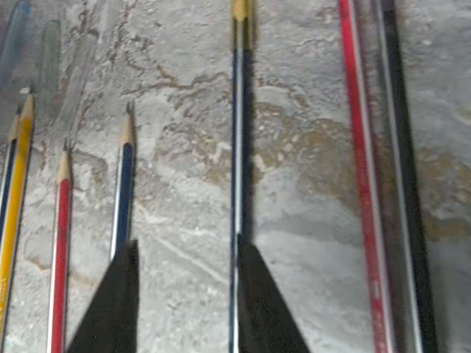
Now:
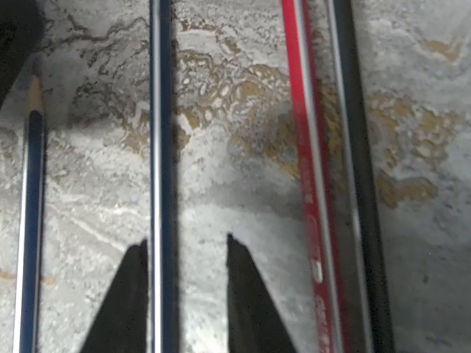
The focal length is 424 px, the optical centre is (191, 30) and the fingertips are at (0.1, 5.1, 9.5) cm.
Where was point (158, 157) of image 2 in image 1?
[239, 190]
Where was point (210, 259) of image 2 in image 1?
[280, 277]
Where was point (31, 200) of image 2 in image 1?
[121, 220]
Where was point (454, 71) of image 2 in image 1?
out of view
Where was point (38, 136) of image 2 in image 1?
[128, 165]
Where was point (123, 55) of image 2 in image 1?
[206, 102]
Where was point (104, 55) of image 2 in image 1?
[189, 101]
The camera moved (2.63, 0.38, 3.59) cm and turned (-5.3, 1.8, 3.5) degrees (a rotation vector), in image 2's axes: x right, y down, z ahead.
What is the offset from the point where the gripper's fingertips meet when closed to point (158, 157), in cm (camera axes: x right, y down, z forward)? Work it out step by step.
In image 1: (239, 190)
Lens distortion: small
Without the rotation = (239, 190) rotated by (5.3, -1.8, -3.5) degrees = (233, 143)
Shift in x = 233 − 158 = 75 px
Pixels from centre = 233 − 191 = 42 px
Depth = (focal length × move right − pixels from centre × move ahead) ÷ shift = (424 × 2.63 − 42 × 3.59) ÷ 75 = (1115.12 − 150.78) ÷ 75 = 964.34 ÷ 75 = 12.9 cm
Right of the camera ≈ -1.0 cm
Down from the camera ≈ 3.6 cm
From the fingertips = (right, down, depth) − fingertips = (-1.0, 3.6, 12.9) − (0.1, 5.1, 9.5) = (-1.1, -1.5, 3.4) cm
Would closing now pinch that exact spot? no
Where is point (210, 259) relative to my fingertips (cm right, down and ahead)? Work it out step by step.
In image 1: (280, 277)
Lens distortion: small
Without the rotation = (280, 277) rotated by (5.3, -1.8, -3.5) degrees = (275, 221)
Shift in x = 275 − 210 = 65 px
Pixels from centre = 275 − 191 = 84 px
Depth = (focal length × move right − pixels from centre × move ahead) ÷ shift = (424 × 2.63 − 84 × 3.59) ÷ 65 = (1115.12 − 301.56) ÷ 65 = 813.56 ÷ 65 = 12.5 cm
Right of the camera ≈ 0.6 cm
Down from the camera ≈ 6.3 cm
From the fingertips = (right, down, depth) − fingertips = (0.6, 6.3, 12.5) − (0.1, 5.1, 9.5) = (0.5, 1.2, 3.0) cm
Would closing now pinch that exact spot? no
